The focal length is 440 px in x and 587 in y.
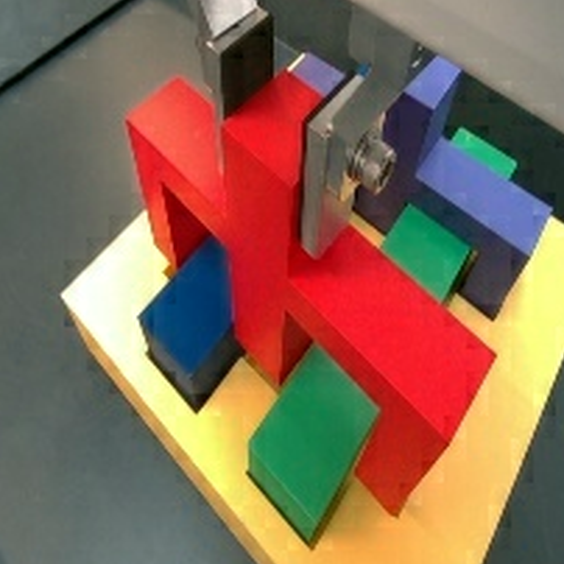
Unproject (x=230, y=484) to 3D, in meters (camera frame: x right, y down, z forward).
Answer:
(-0.024, 0.071, 0.202)

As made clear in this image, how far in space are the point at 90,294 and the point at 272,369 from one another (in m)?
0.115

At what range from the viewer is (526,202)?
22.7 centimetres

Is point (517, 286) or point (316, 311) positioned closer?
point (316, 311)

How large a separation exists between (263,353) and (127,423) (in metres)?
0.121

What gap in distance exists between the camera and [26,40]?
0.404m

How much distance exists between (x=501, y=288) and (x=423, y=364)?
0.123m

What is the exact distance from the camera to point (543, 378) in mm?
233

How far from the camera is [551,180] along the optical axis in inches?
13.19

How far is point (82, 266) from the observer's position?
315mm

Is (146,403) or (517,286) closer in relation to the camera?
(146,403)

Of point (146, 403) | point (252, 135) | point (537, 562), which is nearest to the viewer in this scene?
point (252, 135)

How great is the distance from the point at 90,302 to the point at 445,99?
205mm

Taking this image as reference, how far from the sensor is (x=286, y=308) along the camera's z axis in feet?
0.524

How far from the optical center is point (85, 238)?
0.326 m

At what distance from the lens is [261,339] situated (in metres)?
0.191

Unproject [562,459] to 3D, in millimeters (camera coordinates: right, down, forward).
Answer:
(169, 80, 271)

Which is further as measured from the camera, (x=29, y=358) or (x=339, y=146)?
(x=29, y=358)

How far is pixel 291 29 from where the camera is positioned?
1.409 ft

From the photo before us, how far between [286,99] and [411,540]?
152 mm

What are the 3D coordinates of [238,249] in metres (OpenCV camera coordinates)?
(-0.016, -0.009, 0.164)

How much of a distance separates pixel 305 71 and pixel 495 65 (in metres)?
0.217

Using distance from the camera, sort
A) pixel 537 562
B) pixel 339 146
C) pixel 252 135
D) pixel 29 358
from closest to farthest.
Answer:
pixel 339 146 → pixel 252 135 → pixel 537 562 → pixel 29 358
